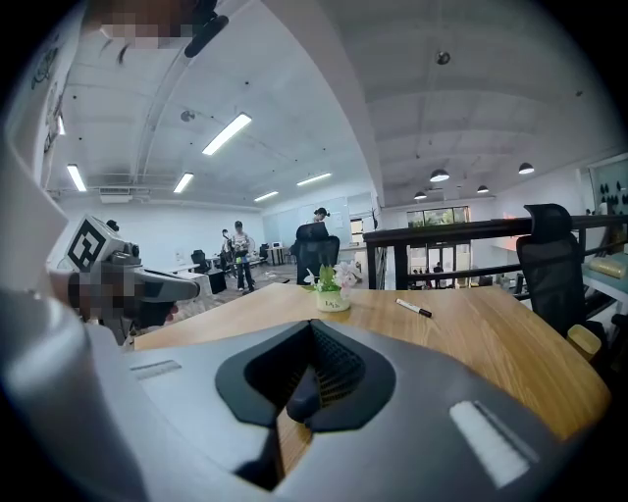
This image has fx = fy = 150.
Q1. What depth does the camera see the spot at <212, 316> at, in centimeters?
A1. around 51.9 centimeters

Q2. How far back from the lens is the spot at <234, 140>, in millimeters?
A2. around 2837 millimeters

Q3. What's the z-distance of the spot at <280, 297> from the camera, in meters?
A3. around 0.698 meters

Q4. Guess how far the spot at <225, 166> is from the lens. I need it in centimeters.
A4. around 373.5 centimeters

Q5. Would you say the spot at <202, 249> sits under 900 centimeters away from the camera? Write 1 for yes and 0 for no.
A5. 1

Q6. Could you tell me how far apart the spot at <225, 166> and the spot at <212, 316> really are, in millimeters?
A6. around 4766 millimeters

